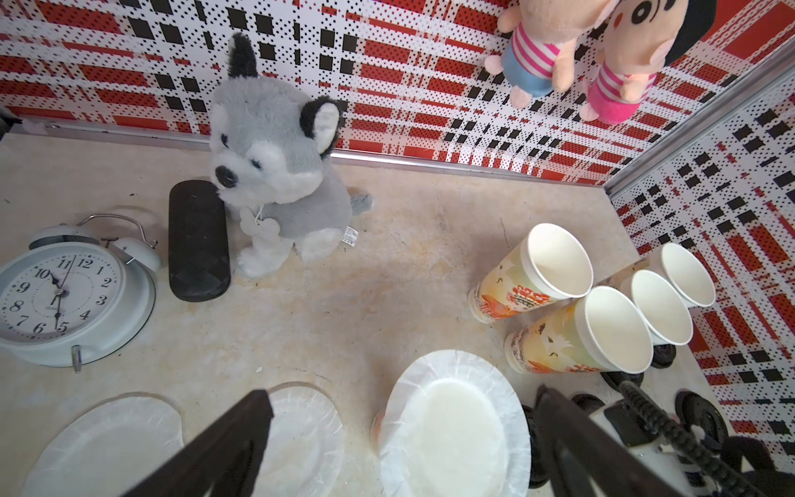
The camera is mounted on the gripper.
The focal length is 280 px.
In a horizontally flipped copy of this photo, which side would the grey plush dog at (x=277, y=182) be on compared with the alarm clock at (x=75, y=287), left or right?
left
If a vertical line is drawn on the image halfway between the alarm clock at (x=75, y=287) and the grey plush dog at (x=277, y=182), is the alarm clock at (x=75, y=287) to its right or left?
left
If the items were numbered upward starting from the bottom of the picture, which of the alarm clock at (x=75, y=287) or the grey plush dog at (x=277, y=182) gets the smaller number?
the alarm clock
